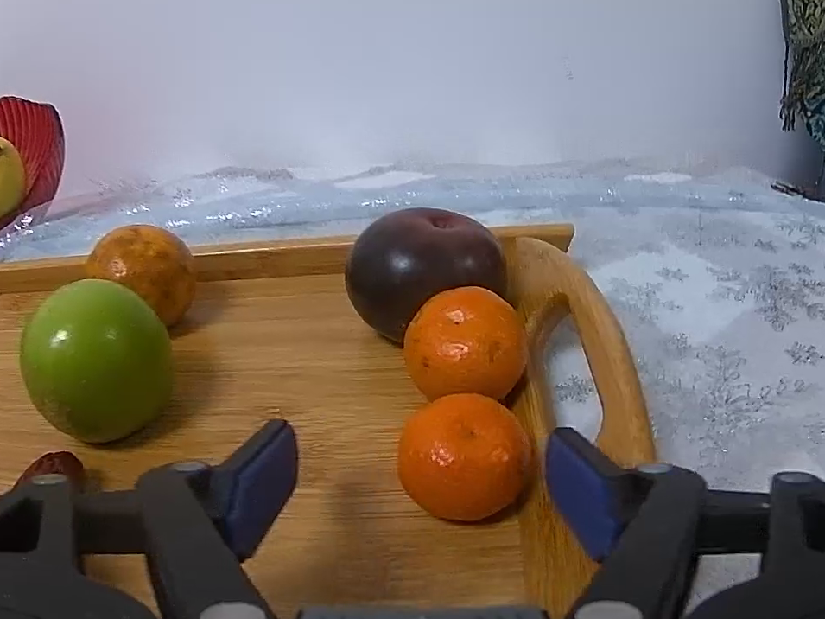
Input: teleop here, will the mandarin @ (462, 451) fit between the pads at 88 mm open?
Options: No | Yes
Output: Yes
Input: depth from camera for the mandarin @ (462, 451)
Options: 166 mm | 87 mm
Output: 166 mm
